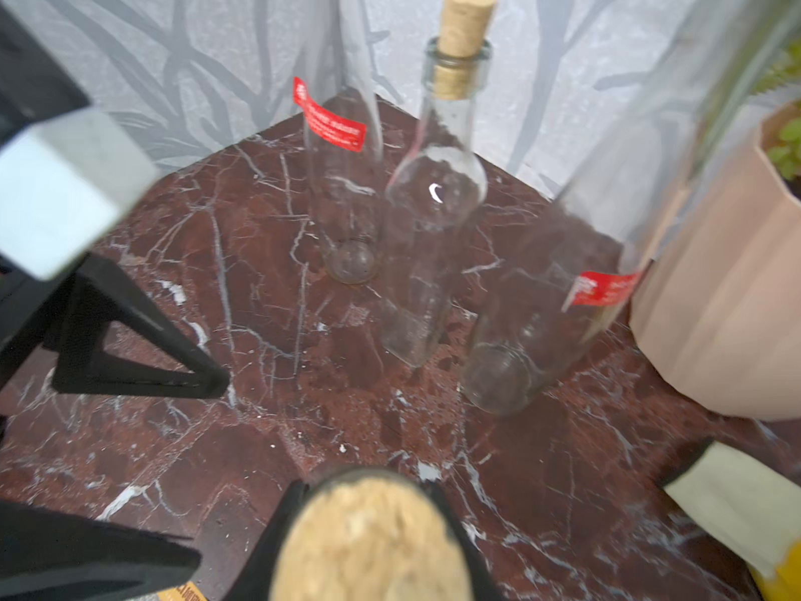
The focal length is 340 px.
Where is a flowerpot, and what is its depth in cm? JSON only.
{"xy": [741, 322], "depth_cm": 24.1}
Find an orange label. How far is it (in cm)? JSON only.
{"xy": [344, 132], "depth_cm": 26.3}
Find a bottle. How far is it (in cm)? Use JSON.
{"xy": [557, 297], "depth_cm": 18.9}
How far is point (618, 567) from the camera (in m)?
0.26
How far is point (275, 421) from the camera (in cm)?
32.5
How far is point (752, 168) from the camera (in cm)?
22.5
